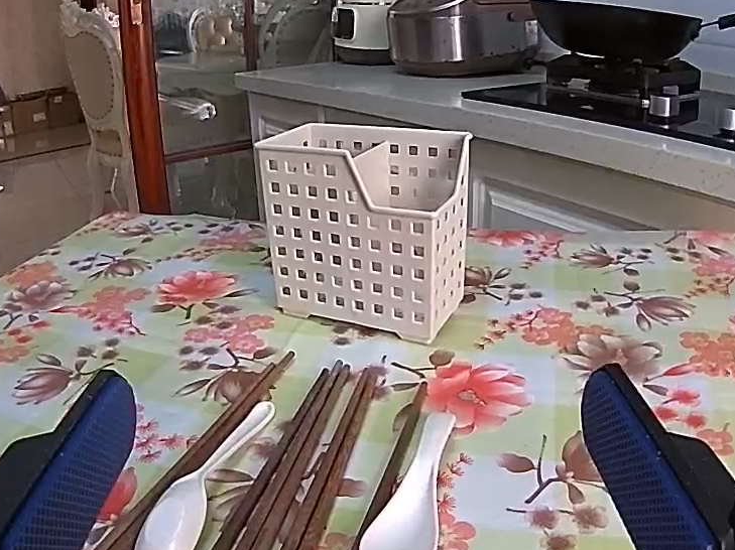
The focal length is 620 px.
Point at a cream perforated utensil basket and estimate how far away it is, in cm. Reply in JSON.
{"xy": [363, 213], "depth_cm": 45.1}
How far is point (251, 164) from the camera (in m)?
1.86
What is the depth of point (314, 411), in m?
0.39
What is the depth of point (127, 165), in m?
2.61
